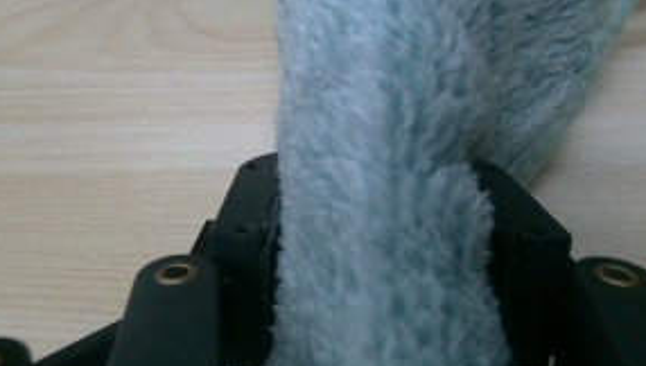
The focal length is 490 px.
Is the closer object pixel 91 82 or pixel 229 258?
pixel 229 258

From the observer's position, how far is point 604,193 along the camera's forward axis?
11.7 cm

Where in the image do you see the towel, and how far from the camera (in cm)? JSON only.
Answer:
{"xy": [432, 25], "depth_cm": 6.8}

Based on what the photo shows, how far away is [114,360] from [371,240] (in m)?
0.03

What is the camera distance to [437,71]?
0.223ft

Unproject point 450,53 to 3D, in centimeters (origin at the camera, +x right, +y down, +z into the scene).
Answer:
(1.8, -1.8, 6.9)

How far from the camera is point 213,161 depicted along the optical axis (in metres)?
0.15

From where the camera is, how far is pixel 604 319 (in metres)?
0.06

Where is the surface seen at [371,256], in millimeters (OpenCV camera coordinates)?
(6, 9, 62)

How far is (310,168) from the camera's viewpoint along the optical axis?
7.0 cm

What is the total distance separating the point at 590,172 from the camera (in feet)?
0.39

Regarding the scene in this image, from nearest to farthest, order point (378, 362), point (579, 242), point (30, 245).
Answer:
point (378, 362), point (579, 242), point (30, 245)

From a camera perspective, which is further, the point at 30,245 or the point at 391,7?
the point at 30,245

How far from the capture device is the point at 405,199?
64 millimetres

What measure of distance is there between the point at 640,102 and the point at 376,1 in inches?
3.61

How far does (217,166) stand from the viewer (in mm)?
149

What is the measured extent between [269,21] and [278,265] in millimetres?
117

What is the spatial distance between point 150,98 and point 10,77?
71 mm
